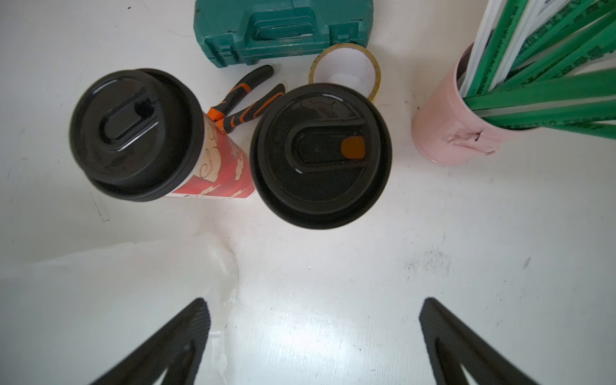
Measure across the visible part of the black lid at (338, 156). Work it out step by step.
Physical span ≈ 8.4 cm
Endpoints: (251, 151), (391, 160)
Span in the image = sqrt((391 - 251)^2 + (160 - 151)^2) = 140 px
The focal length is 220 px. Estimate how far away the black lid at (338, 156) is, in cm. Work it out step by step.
Depth = focal length * physical span / span in the image = 220 * 8.4 / 140 = 13.2 cm
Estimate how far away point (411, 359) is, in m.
0.266
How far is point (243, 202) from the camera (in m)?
0.310
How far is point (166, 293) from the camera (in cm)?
30.2
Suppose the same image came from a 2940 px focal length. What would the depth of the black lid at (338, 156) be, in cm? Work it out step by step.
Depth = focal length * physical span / span in the image = 2940 * 8.4 / 140 = 176.4 cm
